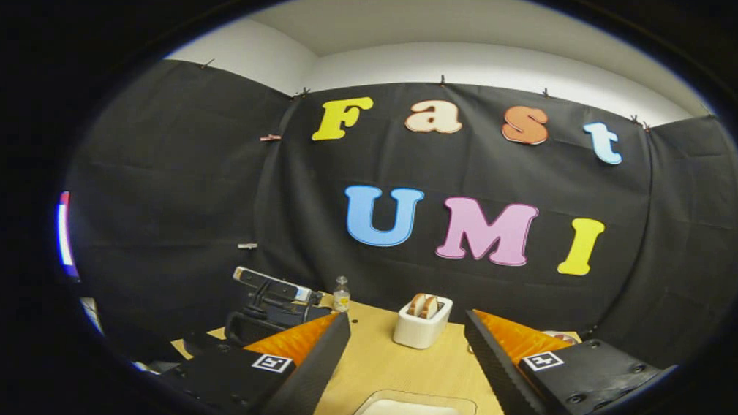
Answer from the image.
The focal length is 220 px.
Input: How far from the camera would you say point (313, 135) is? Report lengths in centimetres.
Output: 104.3 centimetres.
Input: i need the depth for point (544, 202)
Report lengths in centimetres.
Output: 62.3 centimetres.
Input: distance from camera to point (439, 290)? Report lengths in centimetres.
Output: 80.3 centimetres.
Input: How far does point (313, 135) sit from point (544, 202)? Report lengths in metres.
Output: 1.087 metres.
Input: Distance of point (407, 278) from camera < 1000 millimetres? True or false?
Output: True.
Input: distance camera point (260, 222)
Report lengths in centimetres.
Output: 101.1 centimetres.
